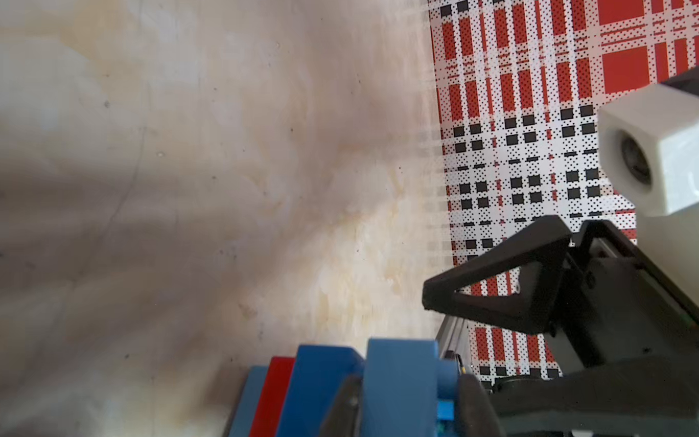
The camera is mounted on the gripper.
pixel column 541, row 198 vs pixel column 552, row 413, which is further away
pixel column 541, row 198
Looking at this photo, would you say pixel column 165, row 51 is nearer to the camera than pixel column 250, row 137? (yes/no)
yes
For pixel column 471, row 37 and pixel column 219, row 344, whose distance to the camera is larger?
pixel column 471, row 37
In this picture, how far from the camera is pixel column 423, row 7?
roughly 0.548 meters
